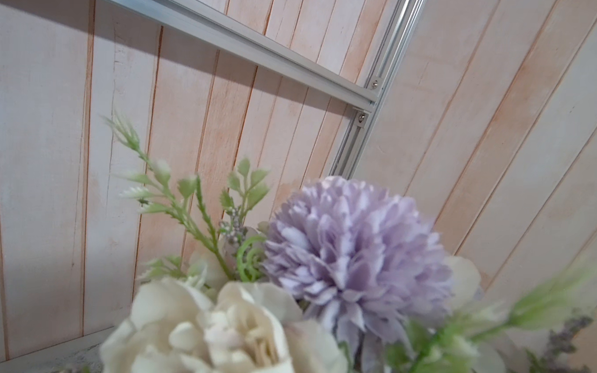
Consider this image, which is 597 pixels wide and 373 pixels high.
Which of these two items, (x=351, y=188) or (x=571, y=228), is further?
(x=571, y=228)

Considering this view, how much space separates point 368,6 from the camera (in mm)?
560

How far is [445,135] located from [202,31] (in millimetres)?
453

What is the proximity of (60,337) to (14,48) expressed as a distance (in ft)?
1.03

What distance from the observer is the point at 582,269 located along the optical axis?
46.8cm

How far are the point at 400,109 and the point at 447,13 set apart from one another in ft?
0.52

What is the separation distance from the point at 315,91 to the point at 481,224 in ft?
1.19

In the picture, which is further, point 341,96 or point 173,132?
point 341,96

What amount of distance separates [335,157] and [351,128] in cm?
6.6

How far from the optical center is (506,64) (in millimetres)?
533

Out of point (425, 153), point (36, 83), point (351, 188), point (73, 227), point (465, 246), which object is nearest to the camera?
point (351, 188)

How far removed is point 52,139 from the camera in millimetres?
285

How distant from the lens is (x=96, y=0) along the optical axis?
0.28m

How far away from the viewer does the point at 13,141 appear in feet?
0.86

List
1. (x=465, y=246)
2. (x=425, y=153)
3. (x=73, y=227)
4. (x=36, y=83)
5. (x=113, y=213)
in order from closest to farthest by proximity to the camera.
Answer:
1. (x=36, y=83)
2. (x=73, y=227)
3. (x=113, y=213)
4. (x=465, y=246)
5. (x=425, y=153)

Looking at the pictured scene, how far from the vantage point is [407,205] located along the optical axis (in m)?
0.11

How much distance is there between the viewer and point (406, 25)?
60.3 centimetres

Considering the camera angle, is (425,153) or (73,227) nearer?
(73,227)

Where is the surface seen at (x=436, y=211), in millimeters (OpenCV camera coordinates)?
(258, 50, 585)

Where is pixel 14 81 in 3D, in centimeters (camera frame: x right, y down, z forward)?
(-24.9, -8.5, 25.3)

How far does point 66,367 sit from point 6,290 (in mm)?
103

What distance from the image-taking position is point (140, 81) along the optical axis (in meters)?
0.33

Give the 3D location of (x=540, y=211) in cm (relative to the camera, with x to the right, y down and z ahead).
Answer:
(37.6, 4.1, 49.9)
